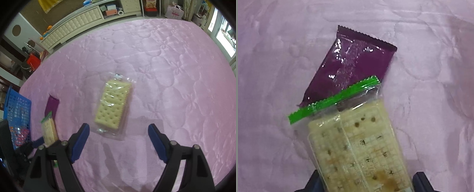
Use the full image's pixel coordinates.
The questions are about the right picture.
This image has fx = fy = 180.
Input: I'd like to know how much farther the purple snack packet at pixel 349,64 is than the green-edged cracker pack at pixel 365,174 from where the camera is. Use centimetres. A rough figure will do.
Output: 3 centimeters
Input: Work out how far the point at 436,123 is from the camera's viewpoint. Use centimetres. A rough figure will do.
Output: 11 centimeters
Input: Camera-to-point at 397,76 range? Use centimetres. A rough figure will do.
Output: 13 centimeters
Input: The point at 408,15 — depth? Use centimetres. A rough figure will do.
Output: 15 centimeters
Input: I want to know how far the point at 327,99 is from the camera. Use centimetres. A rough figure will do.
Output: 11 centimeters
